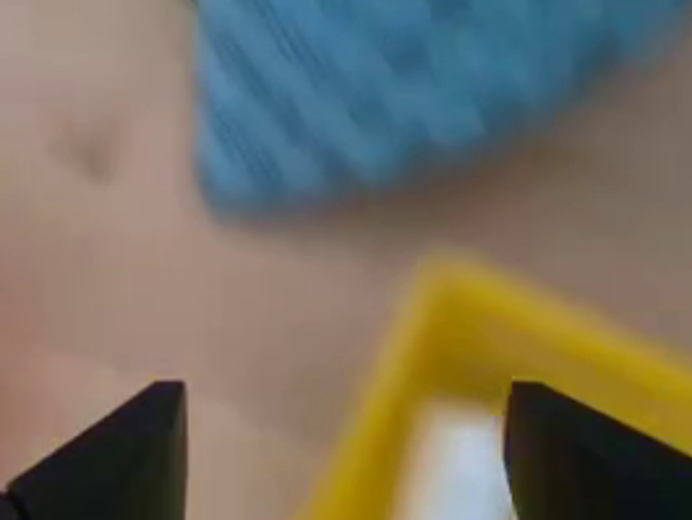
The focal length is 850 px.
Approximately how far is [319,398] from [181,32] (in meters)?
0.11

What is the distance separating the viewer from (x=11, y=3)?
0.761 feet

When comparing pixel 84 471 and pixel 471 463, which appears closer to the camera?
pixel 84 471

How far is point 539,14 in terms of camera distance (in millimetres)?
163

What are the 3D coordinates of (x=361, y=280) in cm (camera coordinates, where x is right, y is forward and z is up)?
(0.3, 22.1, -0.5)

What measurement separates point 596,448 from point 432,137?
0.335ft

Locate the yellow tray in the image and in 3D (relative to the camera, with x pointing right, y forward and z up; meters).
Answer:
[669,390], at (0.061, 0.166, -0.025)

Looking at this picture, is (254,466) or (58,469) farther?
(254,466)

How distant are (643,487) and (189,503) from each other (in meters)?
0.15

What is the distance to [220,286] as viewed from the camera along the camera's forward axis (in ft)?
0.72

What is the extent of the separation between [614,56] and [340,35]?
0.214 feet

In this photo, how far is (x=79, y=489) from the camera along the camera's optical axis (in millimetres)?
71

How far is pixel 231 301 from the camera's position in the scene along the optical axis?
22.0 cm

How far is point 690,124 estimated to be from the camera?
232 millimetres

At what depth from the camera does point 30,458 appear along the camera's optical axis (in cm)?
21.1

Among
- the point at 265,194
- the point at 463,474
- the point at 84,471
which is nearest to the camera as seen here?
the point at 84,471

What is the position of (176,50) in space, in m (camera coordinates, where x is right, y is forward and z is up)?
(-0.047, 0.230, 0.057)

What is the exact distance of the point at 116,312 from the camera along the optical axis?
219 millimetres
